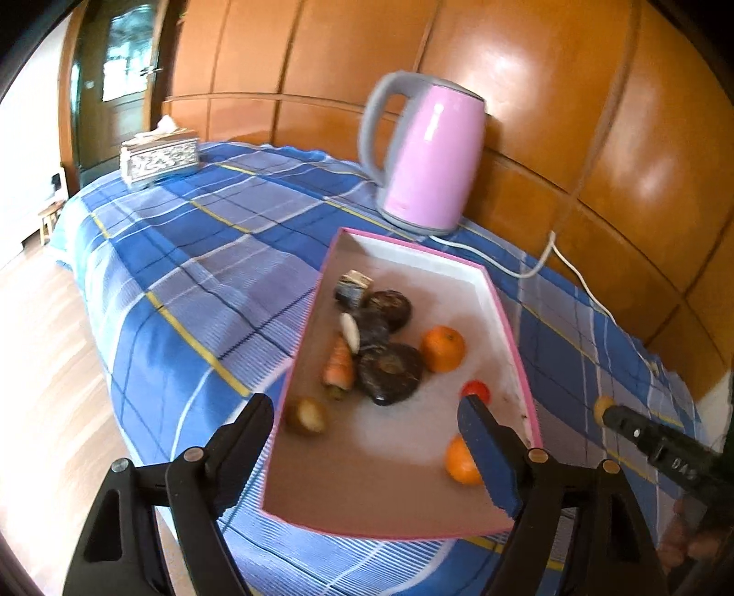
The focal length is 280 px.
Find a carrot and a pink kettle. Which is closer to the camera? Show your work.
Carrot: at (341, 366), depth ~ 19.3 cm
Pink kettle: at (426, 156), depth ~ 33.7 cm
Comparison: 19.3 < 33.7
Closer: carrot
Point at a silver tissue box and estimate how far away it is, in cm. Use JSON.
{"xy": [158, 156], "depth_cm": 36.6}
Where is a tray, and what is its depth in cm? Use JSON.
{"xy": [397, 466], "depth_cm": 16.8}
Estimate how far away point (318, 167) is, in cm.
55.8
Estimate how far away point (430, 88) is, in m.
0.275
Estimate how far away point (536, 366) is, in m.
0.273
